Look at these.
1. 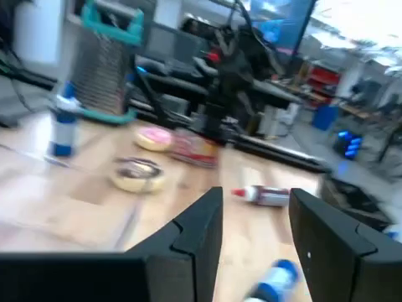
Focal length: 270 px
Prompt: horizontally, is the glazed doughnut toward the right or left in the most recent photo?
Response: Left

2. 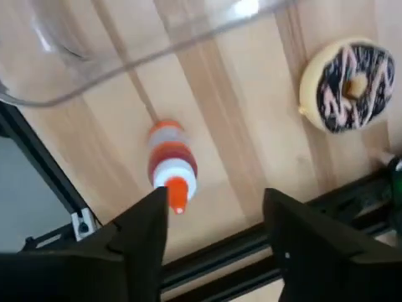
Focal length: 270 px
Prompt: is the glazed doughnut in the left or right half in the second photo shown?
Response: Right

